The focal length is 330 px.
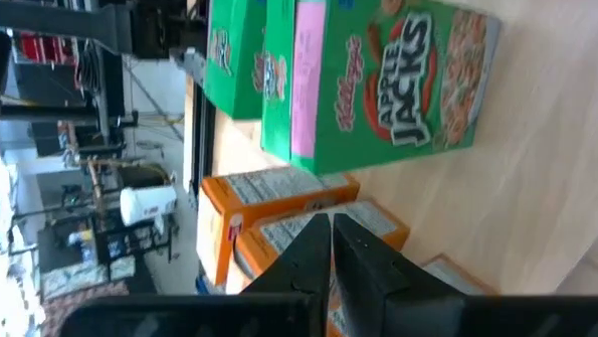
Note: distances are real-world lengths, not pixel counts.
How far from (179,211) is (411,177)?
4310 millimetres

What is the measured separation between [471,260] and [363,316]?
0.538ft

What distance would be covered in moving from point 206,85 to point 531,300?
0.599 feet

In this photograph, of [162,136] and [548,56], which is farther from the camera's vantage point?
[162,136]

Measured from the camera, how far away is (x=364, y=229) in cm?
9.0

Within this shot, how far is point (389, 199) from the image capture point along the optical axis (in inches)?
9.78

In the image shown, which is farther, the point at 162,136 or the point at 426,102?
the point at 162,136

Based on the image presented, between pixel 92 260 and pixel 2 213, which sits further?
pixel 2 213

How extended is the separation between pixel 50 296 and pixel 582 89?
250.55 inches

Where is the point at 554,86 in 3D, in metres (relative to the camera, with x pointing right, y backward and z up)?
(0.123, -0.154, 0.040)

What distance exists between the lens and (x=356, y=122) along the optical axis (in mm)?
135

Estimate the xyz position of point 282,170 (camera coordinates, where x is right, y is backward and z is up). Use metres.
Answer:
(-0.013, -0.261, -0.002)

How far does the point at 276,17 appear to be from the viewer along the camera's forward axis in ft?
0.398

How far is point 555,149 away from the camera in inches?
6.20

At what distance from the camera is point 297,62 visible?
4.61 inches

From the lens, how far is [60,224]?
12.304ft

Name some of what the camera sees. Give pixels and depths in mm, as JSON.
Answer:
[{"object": "green cereal box", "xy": [380, 76], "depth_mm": 130}]

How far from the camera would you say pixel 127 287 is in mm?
5412
